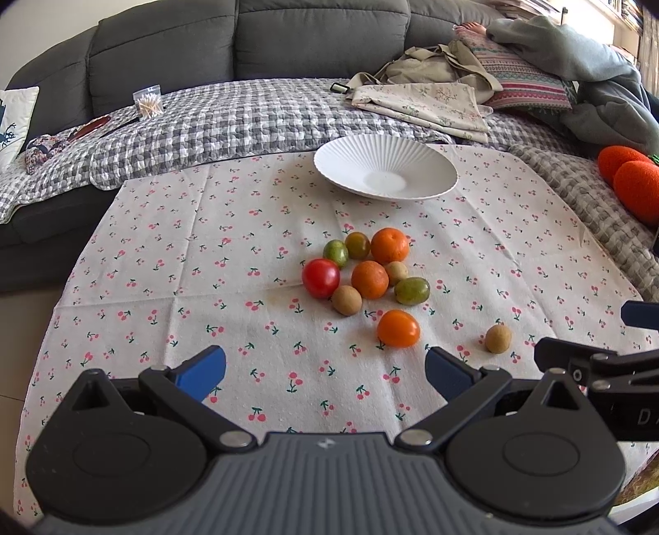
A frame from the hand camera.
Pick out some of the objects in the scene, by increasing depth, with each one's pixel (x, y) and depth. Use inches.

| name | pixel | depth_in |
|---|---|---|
| orange tomato | [398, 328] | 9.8 |
| green tomato | [412, 291] | 11.0 |
| orange tomato | [370, 278] | 11.1 |
| red tomato | [320, 277] | 11.2 |
| orange tomato | [388, 245] | 12.3 |
| green tomato | [335, 251] | 12.3 |
| green tomato | [358, 244] | 12.9 |
| white plate | [386, 167] | 18.5 |
| gray blanket | [236, 119] | 20.1 |
| striped red pillow | [523, 84] | 22.0 |
| floral folded cloth | [452, 109] | 23.5 |
| beige bag | [454, 62] | 25.9 |

